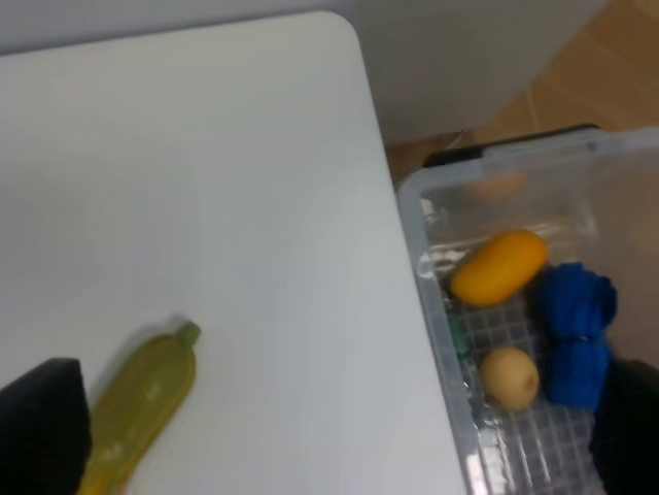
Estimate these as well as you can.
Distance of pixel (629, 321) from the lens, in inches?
27.6 inches.

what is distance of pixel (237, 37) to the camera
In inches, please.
20.5 inches.

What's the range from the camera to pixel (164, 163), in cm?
49.1 centimetres.

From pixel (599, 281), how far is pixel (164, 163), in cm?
49.2 centimetres.

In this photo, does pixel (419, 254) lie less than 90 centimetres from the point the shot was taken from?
Yes.

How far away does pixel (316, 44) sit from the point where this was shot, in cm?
52.8 centimetres.

